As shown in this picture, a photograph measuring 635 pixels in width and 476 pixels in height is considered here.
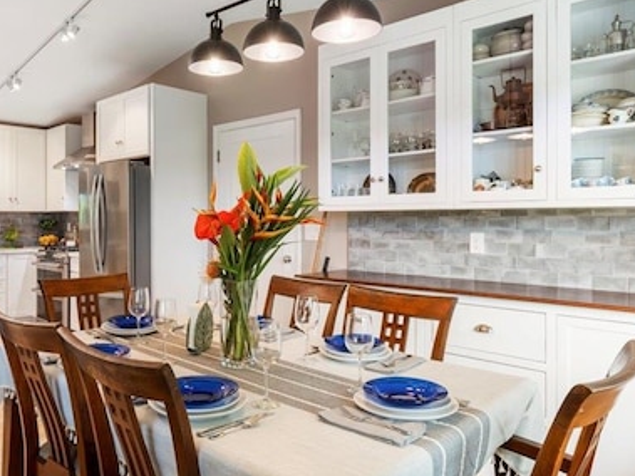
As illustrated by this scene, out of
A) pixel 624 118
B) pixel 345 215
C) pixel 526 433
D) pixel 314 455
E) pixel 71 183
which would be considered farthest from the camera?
pixel 71 183

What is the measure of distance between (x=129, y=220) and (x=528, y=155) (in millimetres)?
2932

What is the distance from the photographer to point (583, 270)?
2853mm

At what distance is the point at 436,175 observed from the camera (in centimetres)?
304

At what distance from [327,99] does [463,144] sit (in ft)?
3.19

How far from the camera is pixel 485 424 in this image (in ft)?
4.54

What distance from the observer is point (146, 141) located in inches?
165

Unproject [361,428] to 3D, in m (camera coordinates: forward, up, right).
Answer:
(1.26, -0.45, 0.10)

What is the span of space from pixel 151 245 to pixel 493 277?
2596 mm

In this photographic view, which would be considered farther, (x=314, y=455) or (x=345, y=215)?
(x=345, y=215)

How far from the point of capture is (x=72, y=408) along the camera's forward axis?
1.40 m

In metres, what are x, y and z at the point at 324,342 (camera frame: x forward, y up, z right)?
(1.97, -0.39, 0.02)

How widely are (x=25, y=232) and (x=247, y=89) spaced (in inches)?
153

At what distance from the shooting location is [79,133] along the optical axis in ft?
18.6

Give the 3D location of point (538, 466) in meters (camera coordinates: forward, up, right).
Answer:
(1.10, -0.45, 0.42)

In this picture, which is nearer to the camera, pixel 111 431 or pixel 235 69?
pixel 111 431

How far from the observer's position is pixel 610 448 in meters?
2.35

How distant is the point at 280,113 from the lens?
399cm

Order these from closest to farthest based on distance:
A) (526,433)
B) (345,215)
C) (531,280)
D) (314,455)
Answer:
(314,455) < (526,433) < (531,280) < (345,215)

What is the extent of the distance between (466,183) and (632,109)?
0.79 meters

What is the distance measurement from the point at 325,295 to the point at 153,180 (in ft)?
7.72

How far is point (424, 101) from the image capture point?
10.2 feet

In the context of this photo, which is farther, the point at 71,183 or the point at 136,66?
the point at 71,183
